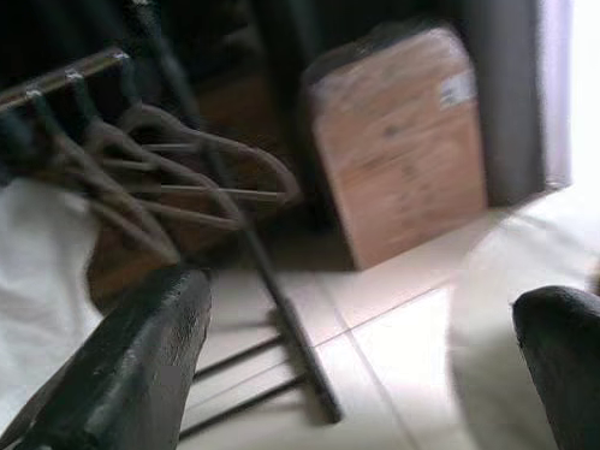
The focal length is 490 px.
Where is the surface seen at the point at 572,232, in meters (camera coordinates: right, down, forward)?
(0.327, 0.009, 0.578)

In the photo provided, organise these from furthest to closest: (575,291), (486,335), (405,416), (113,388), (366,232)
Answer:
(366,232), (405,416), (486,335), (575,291), (113,388)

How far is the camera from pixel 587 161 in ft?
3.552

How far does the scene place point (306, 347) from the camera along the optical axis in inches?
35.36

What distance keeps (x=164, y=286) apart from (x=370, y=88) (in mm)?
1011

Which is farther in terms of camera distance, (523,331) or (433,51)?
(433,51)

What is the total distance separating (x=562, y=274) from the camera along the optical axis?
0.534 metres

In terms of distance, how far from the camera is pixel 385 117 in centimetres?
107.5

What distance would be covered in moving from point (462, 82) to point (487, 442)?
33.21 inches

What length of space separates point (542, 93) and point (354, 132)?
17.62 inches

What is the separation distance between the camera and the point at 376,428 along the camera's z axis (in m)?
0.919

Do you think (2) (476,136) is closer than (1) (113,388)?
No

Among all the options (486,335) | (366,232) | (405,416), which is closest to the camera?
(486,335)

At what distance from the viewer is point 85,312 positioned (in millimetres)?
816

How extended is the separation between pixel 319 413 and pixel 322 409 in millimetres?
11

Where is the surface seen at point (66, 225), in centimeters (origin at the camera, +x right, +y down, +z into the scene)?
(-37.5, 0.1, 80.6)

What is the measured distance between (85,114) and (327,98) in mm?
532

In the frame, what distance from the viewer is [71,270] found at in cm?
80.4

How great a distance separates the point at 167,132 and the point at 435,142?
26.98 inches

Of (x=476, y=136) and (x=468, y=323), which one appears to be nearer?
(x=468, y=323)

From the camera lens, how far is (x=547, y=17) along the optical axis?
1008 millimetres

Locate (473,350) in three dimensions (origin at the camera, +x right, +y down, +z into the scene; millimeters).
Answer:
(179, 130, 500)

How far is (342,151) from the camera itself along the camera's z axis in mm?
1093
